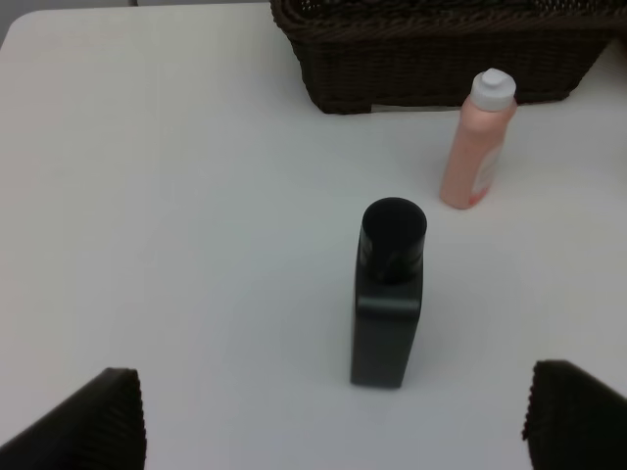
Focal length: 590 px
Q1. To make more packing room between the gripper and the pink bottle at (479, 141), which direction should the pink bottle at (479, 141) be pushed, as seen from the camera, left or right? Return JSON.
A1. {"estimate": "right"}

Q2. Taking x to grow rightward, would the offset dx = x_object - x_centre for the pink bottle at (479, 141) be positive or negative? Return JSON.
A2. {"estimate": "positive"}

